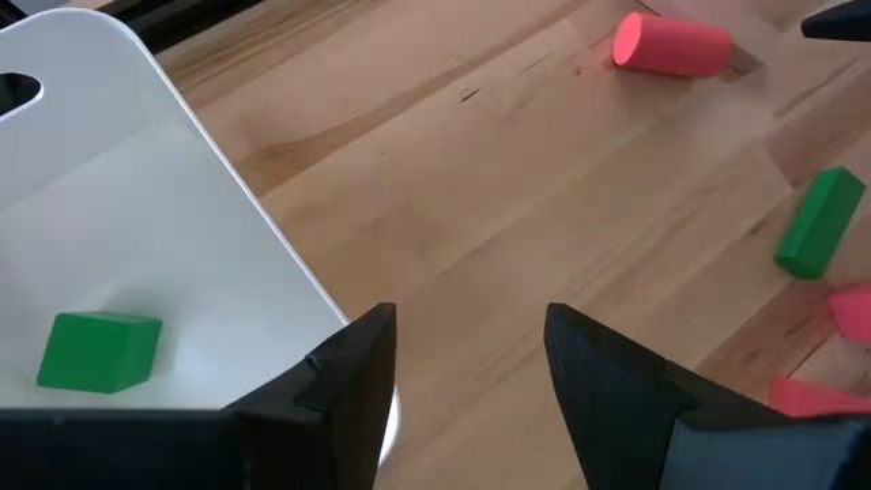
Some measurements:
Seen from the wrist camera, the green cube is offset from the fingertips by 156 millimetres left.
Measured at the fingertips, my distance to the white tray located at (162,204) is 195 millimetres.
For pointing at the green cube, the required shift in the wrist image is down.
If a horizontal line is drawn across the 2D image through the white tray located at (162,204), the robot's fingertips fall below it.
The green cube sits 188 millimetres from the camera.
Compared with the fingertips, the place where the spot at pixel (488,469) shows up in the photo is lower.
